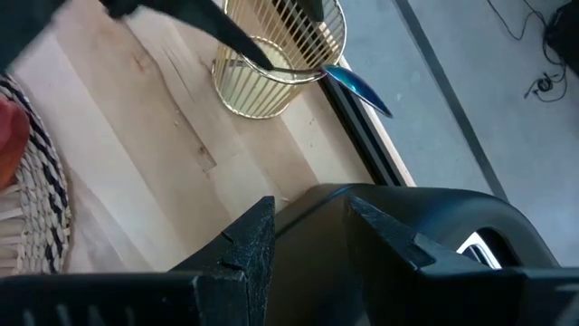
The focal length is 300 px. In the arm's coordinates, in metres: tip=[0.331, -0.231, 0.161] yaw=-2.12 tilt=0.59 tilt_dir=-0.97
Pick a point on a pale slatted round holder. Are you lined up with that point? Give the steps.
Pale slatted round holder: at (34, 209)
Spot straight below the gripper: (252, 212)
Gap right in the image ≈ -0.158 m
Gap up in the image ≈ 0.000 m
Image right, in the arm's axes = (cos(yaw), sin(yaw)) = (cos(-2.12), sin(-2.12)) = (-0.522, -0.853)
Image up, in the arm's axes = (-sin(yaw), cos(yaw)) = (0.853, -0.522)
Move = gap right * image right + gap up * image up = -0.158 * (-0.522, -0.853) + 0.000 * (0.853, -0.522) = (0.082, 0.135) m
New position = tip + move = (0.331, -0.231) + (0.082, 0.135) = (0.413, -0.096) m
Length of the move = sqrt(0.082^2 + 0.135^2) = 0.158 m
Lined up (within 0.02 m)? 0.158 >= 0.02, so no
